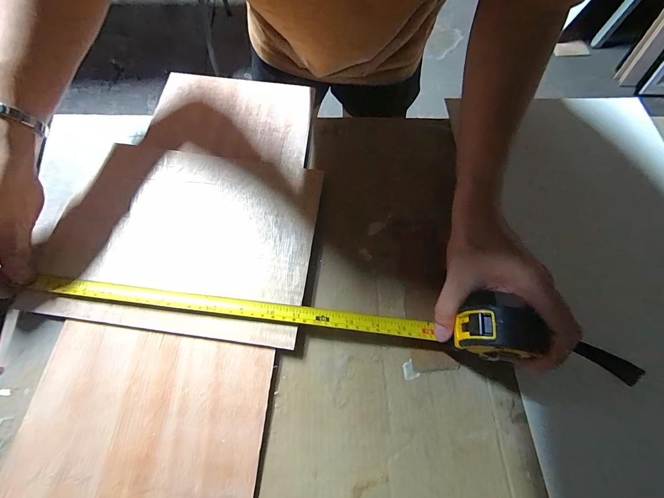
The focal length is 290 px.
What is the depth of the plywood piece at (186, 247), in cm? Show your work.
Edges: (41, 220), (309, 259)
Physical size ~ 28.8 cm
Size in the image = sqrt((309 - 41)**2 + (259 - 220)**2) = 271 px
Depth = focal length * physical size / size in the image = 290 * 28.8 / 271 = 30.8 cm
